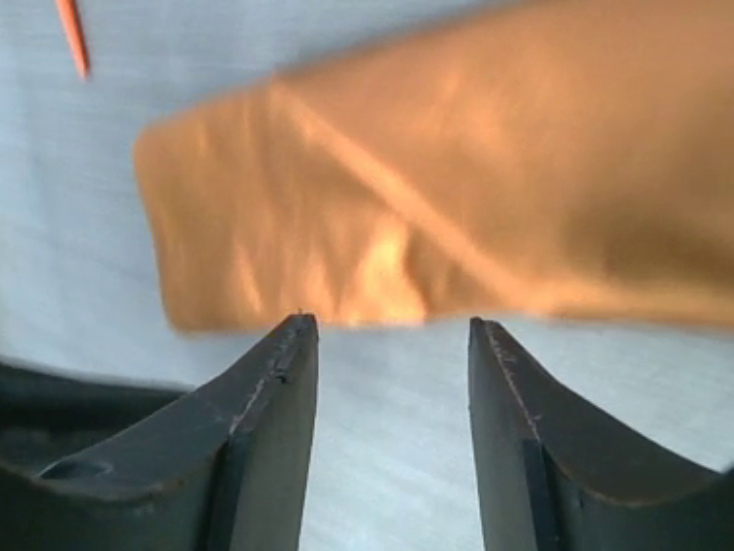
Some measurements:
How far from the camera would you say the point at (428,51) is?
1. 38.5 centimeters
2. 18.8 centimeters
2

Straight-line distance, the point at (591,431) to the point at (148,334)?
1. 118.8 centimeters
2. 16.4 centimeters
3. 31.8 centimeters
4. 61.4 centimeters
3

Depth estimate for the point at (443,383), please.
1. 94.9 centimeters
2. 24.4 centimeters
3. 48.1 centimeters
2

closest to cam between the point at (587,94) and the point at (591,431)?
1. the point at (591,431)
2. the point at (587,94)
1

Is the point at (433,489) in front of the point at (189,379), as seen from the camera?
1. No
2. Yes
2

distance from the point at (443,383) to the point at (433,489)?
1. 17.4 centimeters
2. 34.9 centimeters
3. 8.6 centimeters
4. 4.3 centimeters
4

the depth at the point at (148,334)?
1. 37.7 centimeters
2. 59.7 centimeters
1

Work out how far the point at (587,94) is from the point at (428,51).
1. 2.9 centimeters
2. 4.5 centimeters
2

